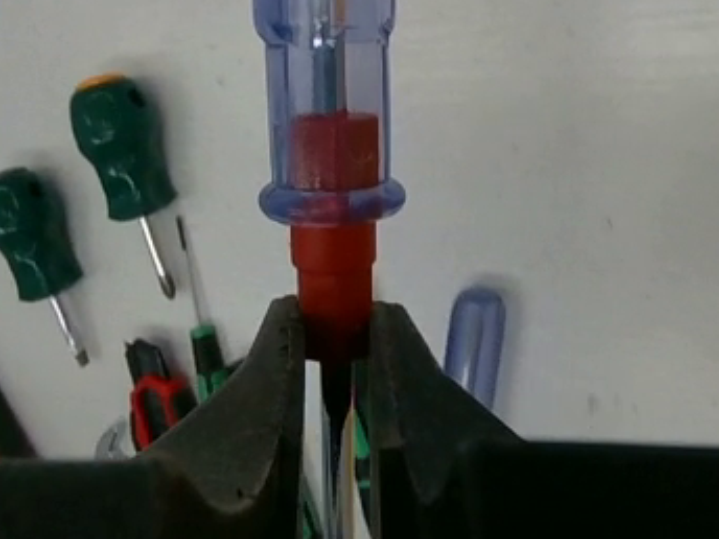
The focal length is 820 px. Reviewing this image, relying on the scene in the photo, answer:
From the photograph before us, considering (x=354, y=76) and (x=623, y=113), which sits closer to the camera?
(x=354, y=76)

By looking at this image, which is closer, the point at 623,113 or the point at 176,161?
the point at 623,113

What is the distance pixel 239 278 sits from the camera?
1.145ft

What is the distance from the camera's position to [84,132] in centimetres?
33.0

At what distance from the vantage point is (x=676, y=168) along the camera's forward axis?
10.63 inches

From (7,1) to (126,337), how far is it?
0.168 meters

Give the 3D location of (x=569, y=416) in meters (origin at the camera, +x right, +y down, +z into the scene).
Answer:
(0.075, 0.052, 0.302)

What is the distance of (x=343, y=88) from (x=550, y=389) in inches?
8.20

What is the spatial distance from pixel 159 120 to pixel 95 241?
0.224 feet

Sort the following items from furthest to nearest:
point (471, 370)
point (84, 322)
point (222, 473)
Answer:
point (84, 322) → point (471, 370) → point (222, 473)

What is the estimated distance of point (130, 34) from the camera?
34.8 cm

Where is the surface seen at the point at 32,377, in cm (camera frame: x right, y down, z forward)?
(-16.3, 5.3, 41.1)

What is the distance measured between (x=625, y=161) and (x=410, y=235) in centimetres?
8.3

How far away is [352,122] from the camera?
0.402ft

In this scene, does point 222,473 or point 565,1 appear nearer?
point 222,473

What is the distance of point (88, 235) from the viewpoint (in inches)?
14.92

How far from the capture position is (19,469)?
0.035 meters

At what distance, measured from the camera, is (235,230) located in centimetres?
34.5

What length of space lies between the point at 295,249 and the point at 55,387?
31.2 cm

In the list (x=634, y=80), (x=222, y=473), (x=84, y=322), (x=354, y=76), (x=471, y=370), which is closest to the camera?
(x=222, y=473)

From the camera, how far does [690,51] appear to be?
0.855 feet

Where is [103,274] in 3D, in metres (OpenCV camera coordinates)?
(-0.119, 0.002, 0.380)

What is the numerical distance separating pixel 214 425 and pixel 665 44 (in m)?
0.225
